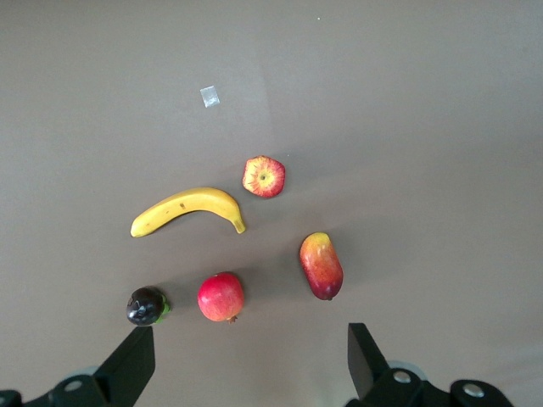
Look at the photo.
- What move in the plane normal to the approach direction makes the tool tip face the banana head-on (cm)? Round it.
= left by 9; up by 4
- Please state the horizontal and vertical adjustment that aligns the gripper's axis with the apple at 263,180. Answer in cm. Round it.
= left by 1; up by 7
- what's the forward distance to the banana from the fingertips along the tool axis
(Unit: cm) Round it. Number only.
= 38
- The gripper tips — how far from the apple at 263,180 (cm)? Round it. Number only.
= 36
